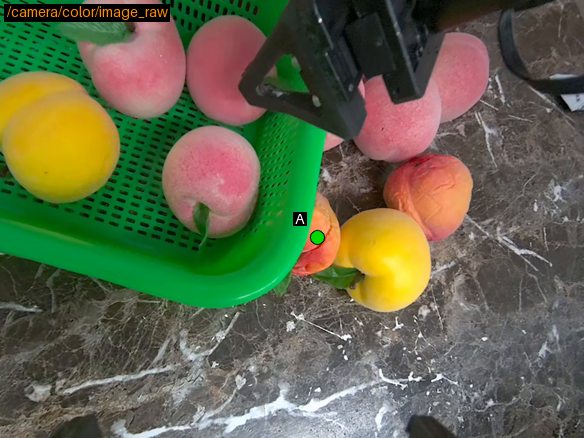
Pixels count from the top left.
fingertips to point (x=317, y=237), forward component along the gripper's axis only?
6 in
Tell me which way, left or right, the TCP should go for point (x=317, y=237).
right
